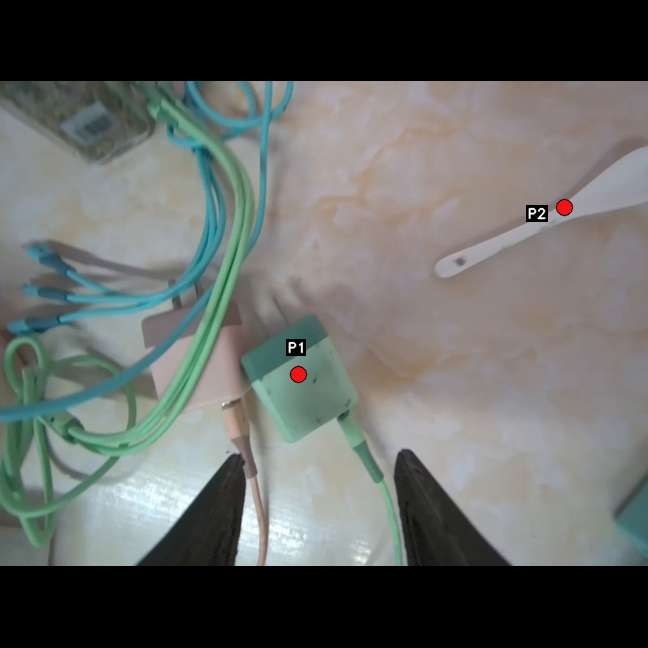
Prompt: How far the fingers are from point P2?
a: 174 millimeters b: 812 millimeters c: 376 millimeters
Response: a

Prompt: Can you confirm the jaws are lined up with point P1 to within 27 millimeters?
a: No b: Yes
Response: b

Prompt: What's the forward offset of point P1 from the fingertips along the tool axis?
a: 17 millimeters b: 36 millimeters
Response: b

